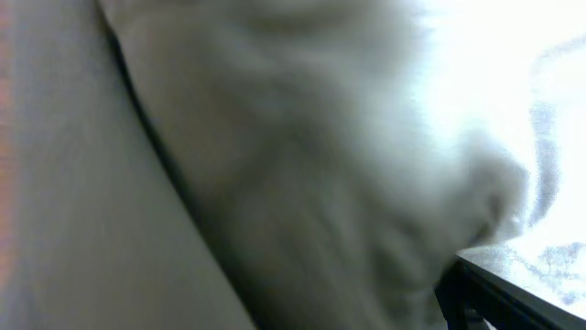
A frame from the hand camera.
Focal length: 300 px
In this image, the depth of the spot at (511, 30) is roughly 5 in.
The photo places the spot at (522, 86) at a depth of 5 in.
The straight-line distance between the spot at (337, 38) and the spot at (511, 30) is 3 in.
